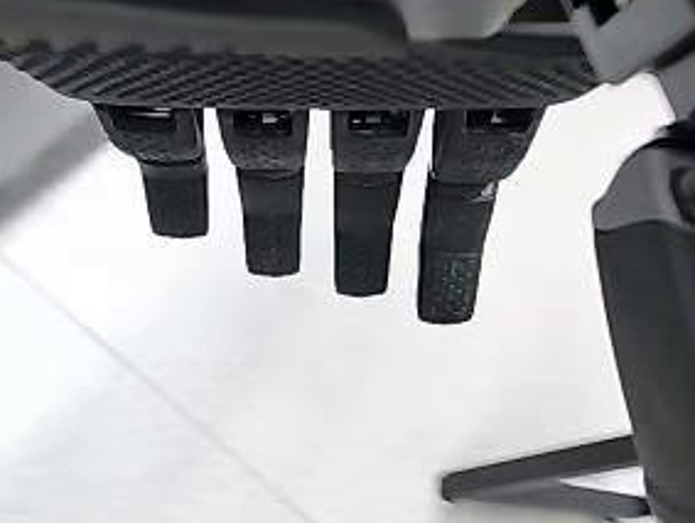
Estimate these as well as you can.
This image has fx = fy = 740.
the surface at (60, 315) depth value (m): 0.62
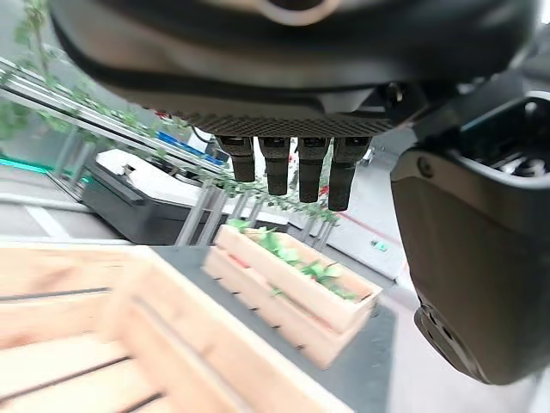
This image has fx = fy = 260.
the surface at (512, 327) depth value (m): 0.08
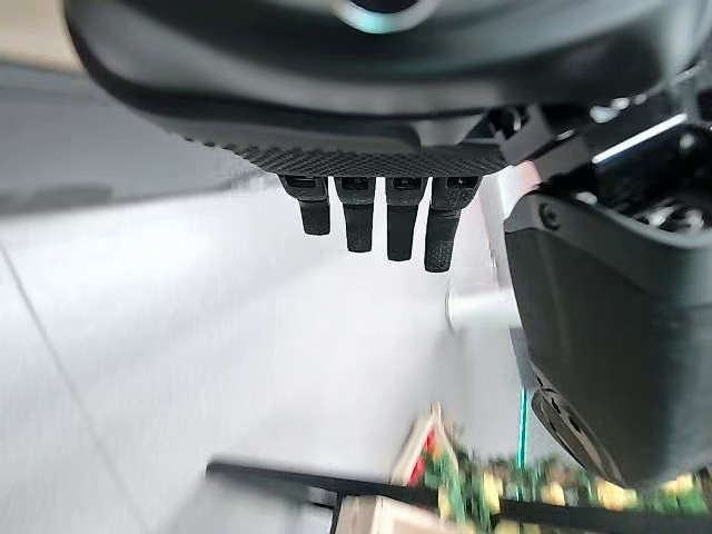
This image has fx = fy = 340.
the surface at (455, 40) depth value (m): 0.04
